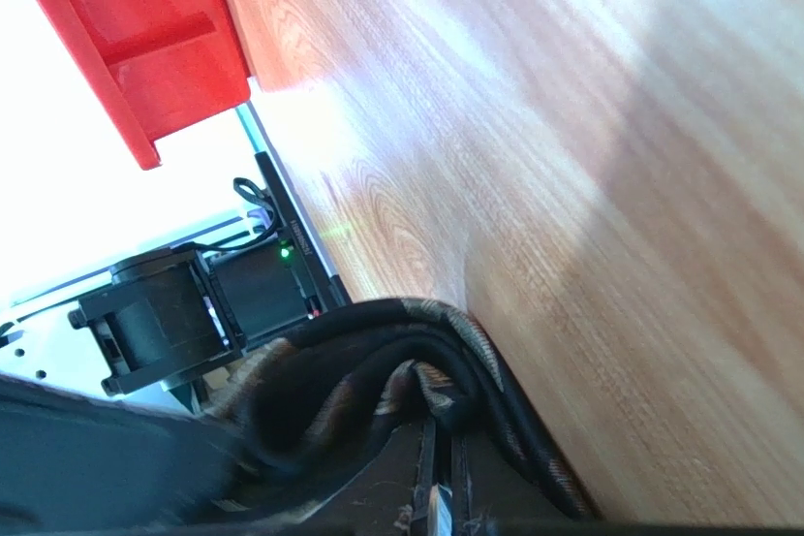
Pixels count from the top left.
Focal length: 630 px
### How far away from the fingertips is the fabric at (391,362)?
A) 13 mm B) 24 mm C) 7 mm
B

